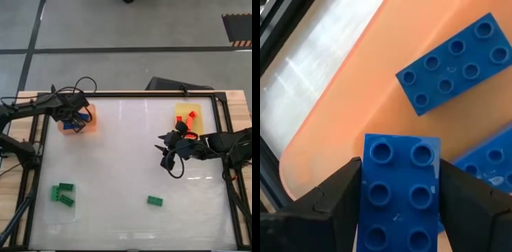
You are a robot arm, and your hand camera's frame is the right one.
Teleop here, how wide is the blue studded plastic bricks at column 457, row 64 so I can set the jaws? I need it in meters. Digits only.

0.031

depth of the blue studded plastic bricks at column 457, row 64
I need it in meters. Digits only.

0.129

